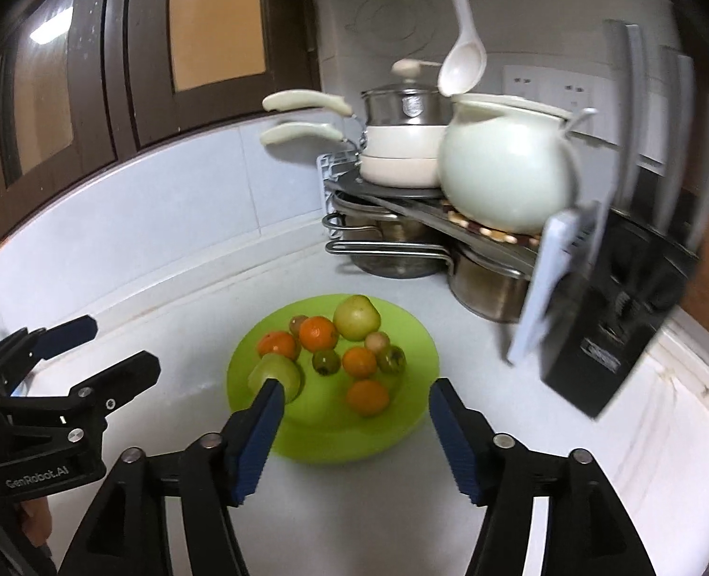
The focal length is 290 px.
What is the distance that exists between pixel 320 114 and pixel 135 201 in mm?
338

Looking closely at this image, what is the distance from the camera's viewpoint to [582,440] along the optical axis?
18.7 cm

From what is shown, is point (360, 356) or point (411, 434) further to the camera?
point (360, 356)

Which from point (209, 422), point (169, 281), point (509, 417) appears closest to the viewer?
point (509, 417)

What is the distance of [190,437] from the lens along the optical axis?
232 mm

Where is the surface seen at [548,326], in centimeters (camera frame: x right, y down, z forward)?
(22.7, 4.2, 28.5)

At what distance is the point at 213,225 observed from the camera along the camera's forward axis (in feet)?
1.45

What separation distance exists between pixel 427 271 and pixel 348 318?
0.17 metres

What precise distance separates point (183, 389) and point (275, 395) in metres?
0.27

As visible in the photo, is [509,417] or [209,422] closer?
[509,417]

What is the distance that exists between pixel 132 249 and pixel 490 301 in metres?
0.54

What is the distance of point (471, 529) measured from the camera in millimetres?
150

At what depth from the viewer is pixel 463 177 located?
240 millimetres

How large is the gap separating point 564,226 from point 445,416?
0.18 metres

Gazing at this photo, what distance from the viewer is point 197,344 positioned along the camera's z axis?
0.35 metres

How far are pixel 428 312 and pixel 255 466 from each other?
0.32 metres

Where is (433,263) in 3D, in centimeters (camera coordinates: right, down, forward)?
(11.7, -3.7, 41.9)

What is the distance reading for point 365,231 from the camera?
39.7 centimetres

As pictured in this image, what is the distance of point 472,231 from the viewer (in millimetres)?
264

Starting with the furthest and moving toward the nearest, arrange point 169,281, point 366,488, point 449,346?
point 169,281
point 449,346
point 366,488

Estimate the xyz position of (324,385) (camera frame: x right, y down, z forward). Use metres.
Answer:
(-0.031, 0.097, 0.279)

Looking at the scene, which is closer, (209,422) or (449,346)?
(209,422)

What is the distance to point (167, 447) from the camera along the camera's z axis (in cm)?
22.0
